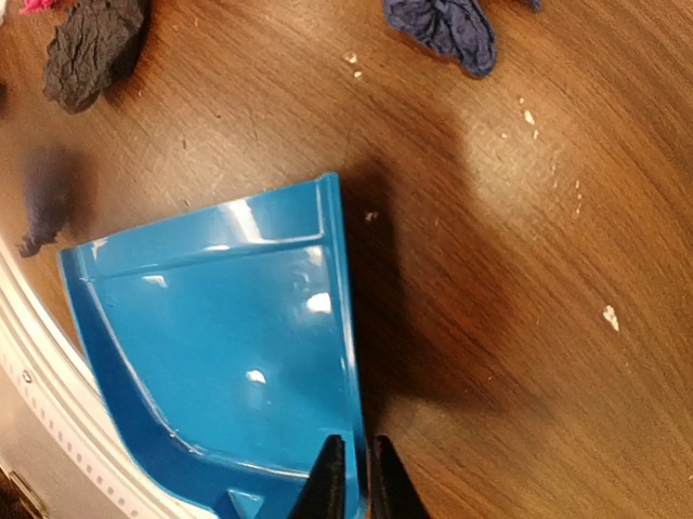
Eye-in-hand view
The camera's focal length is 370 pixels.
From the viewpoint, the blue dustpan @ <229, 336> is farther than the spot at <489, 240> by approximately 2 cm.
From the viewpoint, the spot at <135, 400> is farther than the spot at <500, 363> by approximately 3 cm.
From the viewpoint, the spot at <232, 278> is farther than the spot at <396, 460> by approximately 3 cm.
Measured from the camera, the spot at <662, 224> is 8 cm away.
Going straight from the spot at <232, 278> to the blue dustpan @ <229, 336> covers 2 cm.
